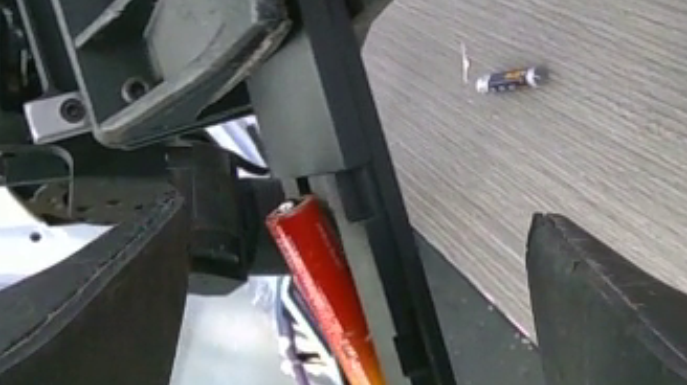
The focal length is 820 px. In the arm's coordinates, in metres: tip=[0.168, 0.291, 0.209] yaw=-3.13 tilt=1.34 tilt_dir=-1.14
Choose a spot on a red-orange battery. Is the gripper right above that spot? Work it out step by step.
Red-orange battery: at (300, 229)
Spot straight below the gripper: (356, 223)
Gap right in the picture ≈ -0.008 m
Gap up in the picture ≈ -0.001 m
Picture right, in the arm's axes = (cos(yaw), sin(yaw)) = (cos(-3.13), sin(-3.13)) = (-1.000, -0.012)
Picture up, in the arm's axes = (-sin(yaw), cos(yaw)) = (0.012, -1.000)
Move = gap right * picture right + gap up * picture up = -0.008 * (-1.000, -0.012) + (-0.001) * (0.012, -1.000) = (0.008, 0.001) m
New position = tip + move = (0.168, 0.291) + (0.008, 0.001) = (0.176, 0.292) m
Distance to move = sqrt(0.008^2 + 0.001^2) = 0.008 m
Lined up (within 0.02 m)? 0.008 < 0.02, so yes
